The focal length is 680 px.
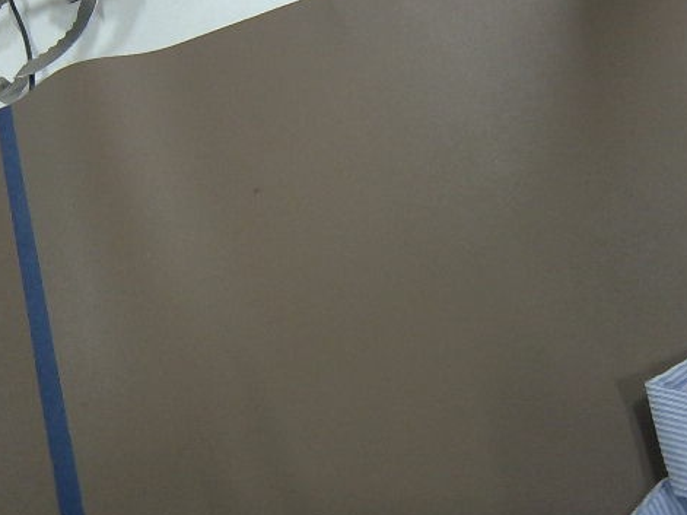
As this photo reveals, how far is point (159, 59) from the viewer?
396 mm

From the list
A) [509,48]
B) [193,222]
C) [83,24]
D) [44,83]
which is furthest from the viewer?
[83,24]

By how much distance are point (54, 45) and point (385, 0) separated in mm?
290

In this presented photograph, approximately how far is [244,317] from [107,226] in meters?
0.093

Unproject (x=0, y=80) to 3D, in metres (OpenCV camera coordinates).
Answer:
(-0.267, -0.138, 0.533)

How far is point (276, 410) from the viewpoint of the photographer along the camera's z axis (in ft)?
0.973

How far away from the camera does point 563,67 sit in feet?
1.182

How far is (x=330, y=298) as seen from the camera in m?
0.316

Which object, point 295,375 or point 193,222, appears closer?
point 295,375

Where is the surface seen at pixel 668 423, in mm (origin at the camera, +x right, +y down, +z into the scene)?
(131, 67, 272)

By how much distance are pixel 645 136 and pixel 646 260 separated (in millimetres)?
70

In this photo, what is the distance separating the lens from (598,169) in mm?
331

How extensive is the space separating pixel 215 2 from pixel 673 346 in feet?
1.457

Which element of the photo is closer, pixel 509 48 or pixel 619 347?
pixel 619 347

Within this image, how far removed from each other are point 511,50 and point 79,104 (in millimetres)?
244

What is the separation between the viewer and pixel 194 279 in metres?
0.331

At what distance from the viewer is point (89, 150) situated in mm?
373

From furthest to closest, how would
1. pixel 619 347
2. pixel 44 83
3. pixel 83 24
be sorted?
1. pixel 83 24
2. pixel 44 83
3. pixel 619 347

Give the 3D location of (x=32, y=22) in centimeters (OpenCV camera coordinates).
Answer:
(-26.2, -19.8, 57.5)

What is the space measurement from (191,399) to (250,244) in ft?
0.259

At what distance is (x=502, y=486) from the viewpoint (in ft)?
0.896

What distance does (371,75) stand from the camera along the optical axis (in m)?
0.374
